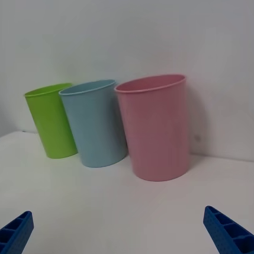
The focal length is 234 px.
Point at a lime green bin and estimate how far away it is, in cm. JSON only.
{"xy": [52, 120], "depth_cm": 73.7}
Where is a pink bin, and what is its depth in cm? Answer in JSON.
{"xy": [155, 128], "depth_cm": 50.4}
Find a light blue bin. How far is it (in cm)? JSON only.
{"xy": [96, 123], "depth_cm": 62.4}
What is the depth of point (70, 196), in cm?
56.8
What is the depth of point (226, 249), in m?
0.11
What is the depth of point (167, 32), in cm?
55.0
